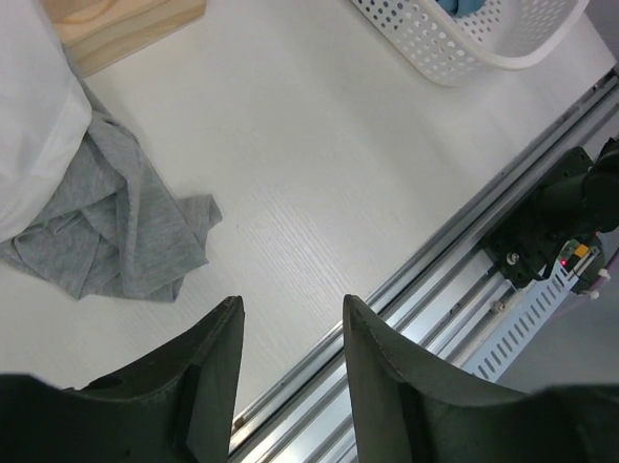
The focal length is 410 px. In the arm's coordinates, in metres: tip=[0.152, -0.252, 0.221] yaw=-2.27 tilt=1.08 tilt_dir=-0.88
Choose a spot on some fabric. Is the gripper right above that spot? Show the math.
Fabric: pixel (18, 107)
Spot straight below the gripper: (216, 318)
Offset right in the picture ≈ -0.135 m
Offset up in the picture ≈ 0.123 m
Picture right, in the arm's axes = (cos(yaw), sin(yaw)) = (cos(-2.27), sin(-2.27)) = (-0.644, -0.765)
Picture up, in the arm's axes = (-sin(yaw), cos(yaw)) = (0.765, -0.644)
Move = offset right · picture right + offset up · picture up = -0.135 · (-0.644, -0.765) + 0.123 · (0.765, -0.644) = (0.181, 0.024) m
New position = tip + move = (0.152, -0.252) + (0.181, 0.024) = (0.333, -0.228) m
Distance to move = √(0.181² + 0.024²) = 0.183 m
Lined up (within 0.02 m)? 0.183 ≥ 0.02, so no
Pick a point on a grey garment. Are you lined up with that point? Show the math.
Grey garment: pixel (111, 235)
Spot straight below the gripper: (216, 318)
Offset right in the picture ≈ -0.084 m
Offset up in the picture ≈ 0.061 m
Picture right, in the arm's axes = (cos(yaw), sin(yaw)) = (cos(-2.27), sin(-2.27)) = (-0.644, -0.765)
Picture up, in the arm's axes = (-sin(yaw), cos(yaw)) = (0.765, -0.644)
Move = offset right · picture right + offset up · picture up = -0.084 · (-0.644, -0.765) + 0.061 · (0.765, -0.644) = (0.101, 0.025) m
New position = tip + move = (0.152, -0.252) + (0.101, 0.025) = (0.253, -0.227) m
Distance to move = √(0.101² + 0.025²) = 0.104 m
Lined up (within 0.02 m)? 0.104 ≥ 0.02, so no
